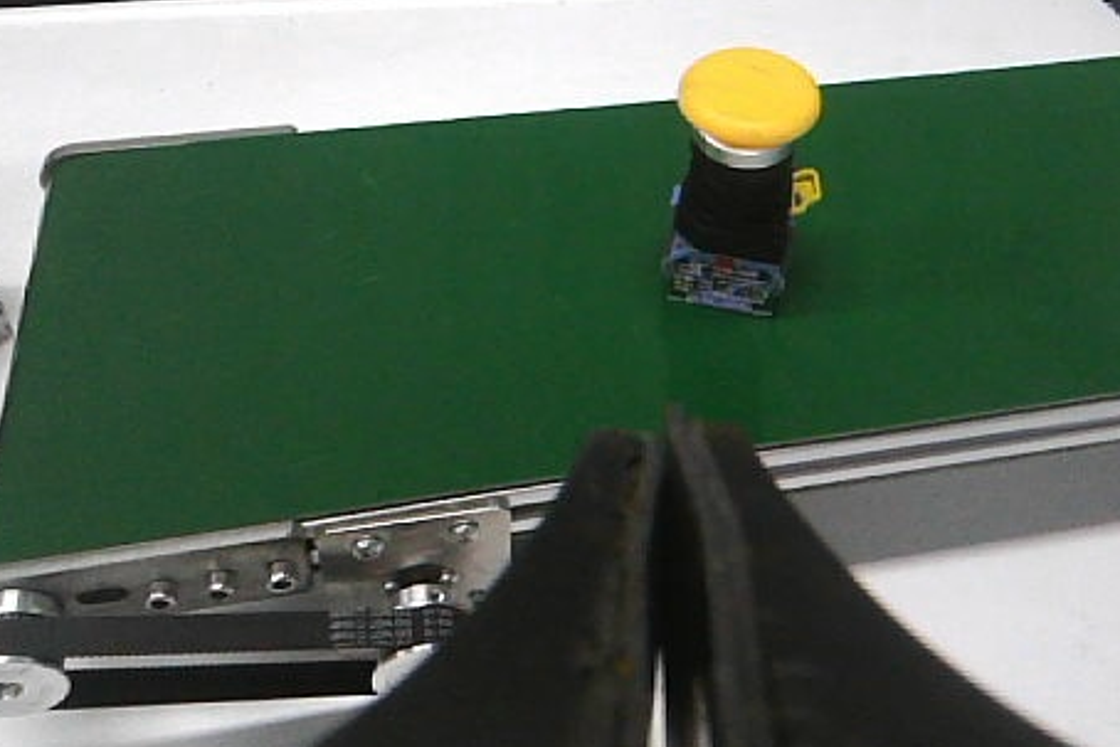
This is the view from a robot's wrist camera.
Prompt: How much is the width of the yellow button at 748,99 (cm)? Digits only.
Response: 3.7

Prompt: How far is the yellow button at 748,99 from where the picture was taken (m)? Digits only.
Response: 0.319

